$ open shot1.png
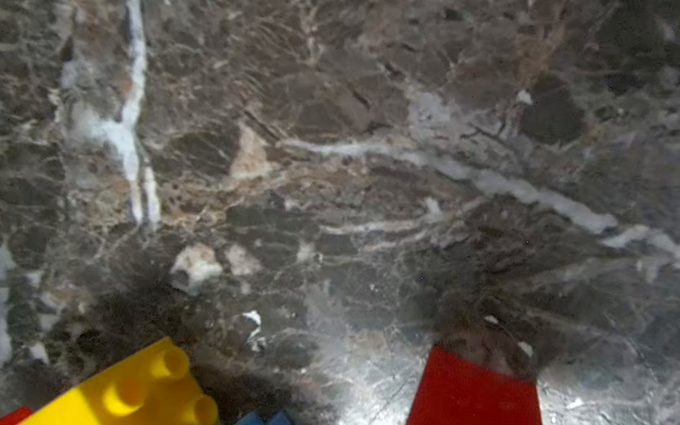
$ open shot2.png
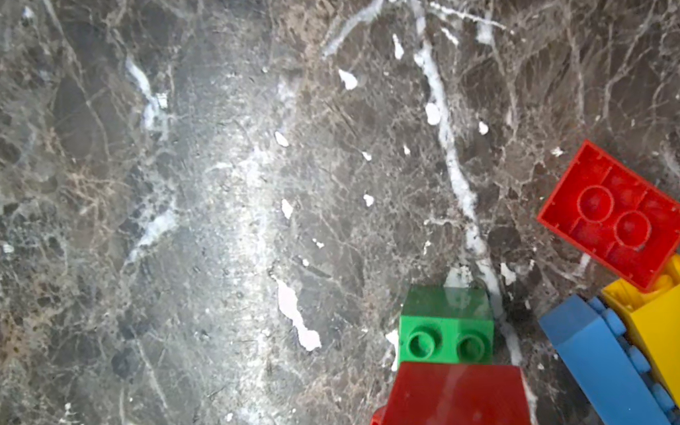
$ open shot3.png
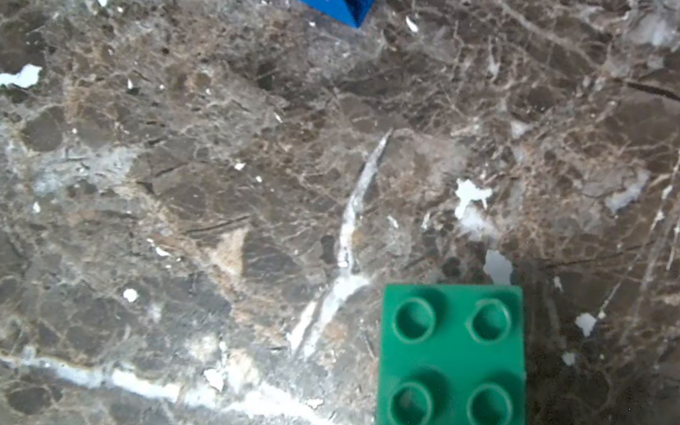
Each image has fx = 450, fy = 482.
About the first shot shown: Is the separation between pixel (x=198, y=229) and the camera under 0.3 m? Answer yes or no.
Yes.

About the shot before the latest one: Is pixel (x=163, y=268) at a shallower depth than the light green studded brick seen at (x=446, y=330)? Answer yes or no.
No.

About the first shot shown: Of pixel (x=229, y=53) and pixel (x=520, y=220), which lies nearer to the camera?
pixel (x=520, y=220)

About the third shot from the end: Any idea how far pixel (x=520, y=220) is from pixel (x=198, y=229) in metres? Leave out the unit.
0.095

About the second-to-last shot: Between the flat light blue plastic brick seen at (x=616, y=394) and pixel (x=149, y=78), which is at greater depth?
pixel (x=149, y=78)

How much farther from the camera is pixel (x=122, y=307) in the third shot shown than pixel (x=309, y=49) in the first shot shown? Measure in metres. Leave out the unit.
0.040

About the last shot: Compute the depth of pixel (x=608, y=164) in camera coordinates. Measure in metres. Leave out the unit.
0.121

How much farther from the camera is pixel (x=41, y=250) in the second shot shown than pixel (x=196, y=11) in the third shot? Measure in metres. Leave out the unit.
0.042

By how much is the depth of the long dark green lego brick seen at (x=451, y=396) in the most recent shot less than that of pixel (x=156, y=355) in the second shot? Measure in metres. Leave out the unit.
0.124

